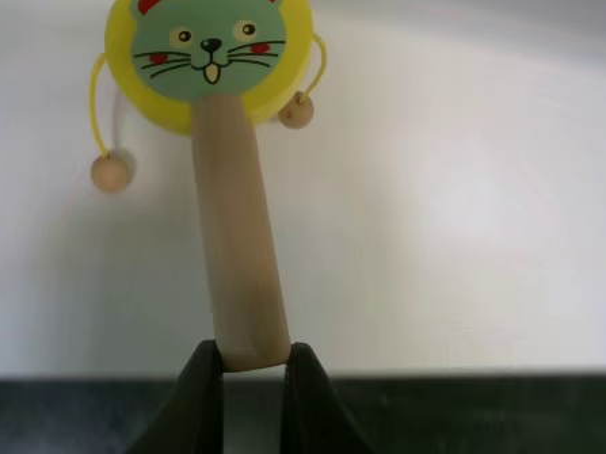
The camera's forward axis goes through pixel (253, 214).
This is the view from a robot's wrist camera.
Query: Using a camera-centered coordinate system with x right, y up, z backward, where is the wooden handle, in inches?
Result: (0.0, -1.0, -3.6)
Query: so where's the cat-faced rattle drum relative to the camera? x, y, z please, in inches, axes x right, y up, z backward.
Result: (-0.5, 1.6, -4.4)
